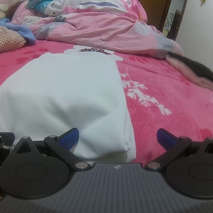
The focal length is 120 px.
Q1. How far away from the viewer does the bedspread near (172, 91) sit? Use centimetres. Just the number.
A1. 32.0

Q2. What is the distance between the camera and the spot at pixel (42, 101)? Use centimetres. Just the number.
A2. 14.7

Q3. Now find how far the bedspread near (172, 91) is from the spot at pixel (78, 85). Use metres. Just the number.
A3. 0.273

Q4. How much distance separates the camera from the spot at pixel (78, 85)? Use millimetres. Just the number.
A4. 185

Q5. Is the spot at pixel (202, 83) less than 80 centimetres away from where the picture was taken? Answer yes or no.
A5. Yes.

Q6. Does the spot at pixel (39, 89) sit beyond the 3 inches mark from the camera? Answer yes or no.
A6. Yes.

